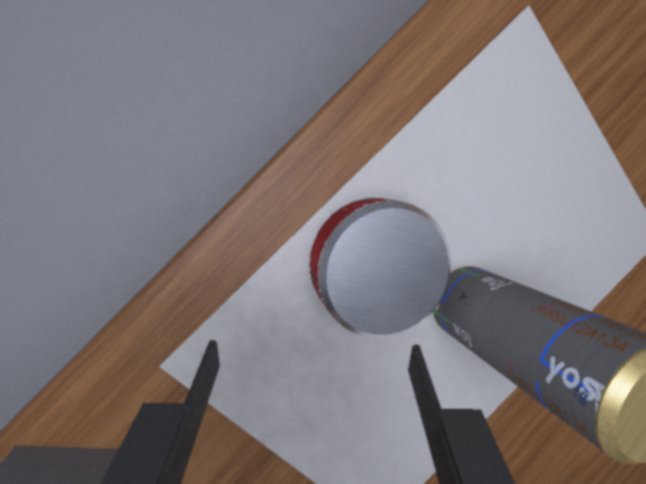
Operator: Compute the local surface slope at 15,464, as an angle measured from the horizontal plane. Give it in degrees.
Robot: ~90 degrees
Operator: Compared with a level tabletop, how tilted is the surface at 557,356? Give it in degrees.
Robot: ~90 degrees
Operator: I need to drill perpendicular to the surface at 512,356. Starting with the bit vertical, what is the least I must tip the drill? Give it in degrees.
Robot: ~90 degrees
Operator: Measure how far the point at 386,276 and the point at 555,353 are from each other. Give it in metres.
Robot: ~0.09 m
